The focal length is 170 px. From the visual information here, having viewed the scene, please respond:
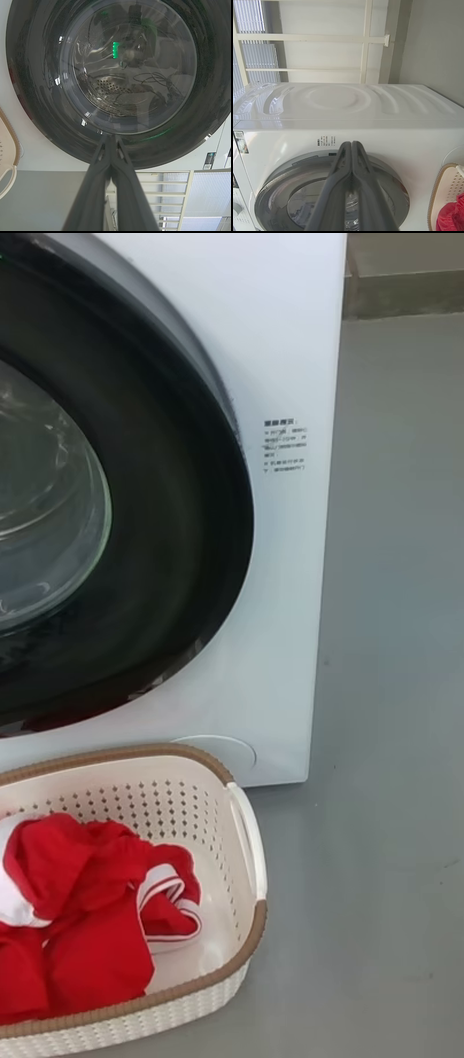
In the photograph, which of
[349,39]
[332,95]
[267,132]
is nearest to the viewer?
[267,132]

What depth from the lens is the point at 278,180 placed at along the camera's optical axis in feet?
1.353

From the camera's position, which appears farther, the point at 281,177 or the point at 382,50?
the point at 382,50

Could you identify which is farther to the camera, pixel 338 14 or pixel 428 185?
pixel 338 14

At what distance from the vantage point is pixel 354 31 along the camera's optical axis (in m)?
1.106

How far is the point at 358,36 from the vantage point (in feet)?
3.416

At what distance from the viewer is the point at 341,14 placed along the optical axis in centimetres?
106.8

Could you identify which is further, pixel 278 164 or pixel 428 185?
pixel 428 185

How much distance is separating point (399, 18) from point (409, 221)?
988mm

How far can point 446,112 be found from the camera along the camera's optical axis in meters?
0.499

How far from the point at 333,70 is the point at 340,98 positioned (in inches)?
24.94

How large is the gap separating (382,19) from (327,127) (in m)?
1.024

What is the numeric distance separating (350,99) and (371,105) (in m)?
0.078

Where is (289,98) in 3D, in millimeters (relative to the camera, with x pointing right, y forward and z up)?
(-193, 558, 53)

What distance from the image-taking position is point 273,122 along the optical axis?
424 mm

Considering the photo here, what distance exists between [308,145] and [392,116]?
0.769ft

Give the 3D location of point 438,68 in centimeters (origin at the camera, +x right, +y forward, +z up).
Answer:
(37.5, 70.5, 19.4)

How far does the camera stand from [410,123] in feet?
1.432

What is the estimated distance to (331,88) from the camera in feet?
2.162

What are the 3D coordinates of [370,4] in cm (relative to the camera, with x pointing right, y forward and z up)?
(13.4, 100.2, 64.9)

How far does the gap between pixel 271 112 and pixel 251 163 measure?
0.144 metres

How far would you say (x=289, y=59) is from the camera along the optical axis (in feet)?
3.731

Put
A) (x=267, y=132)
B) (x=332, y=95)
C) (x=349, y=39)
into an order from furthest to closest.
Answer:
(x=349, y=39), (x=332, y=95), (x=267, y=132)
